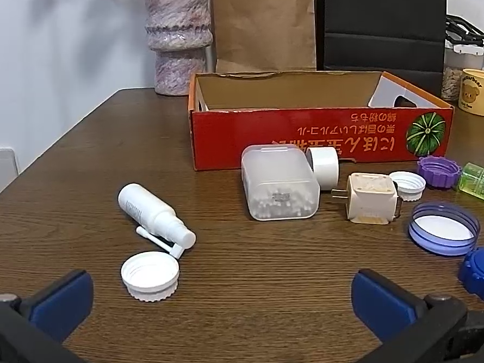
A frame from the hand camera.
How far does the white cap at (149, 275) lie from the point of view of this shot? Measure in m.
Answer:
about 0.275 m
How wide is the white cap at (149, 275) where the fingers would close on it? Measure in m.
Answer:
about 0.040 m
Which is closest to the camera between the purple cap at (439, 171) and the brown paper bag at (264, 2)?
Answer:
the purple cap
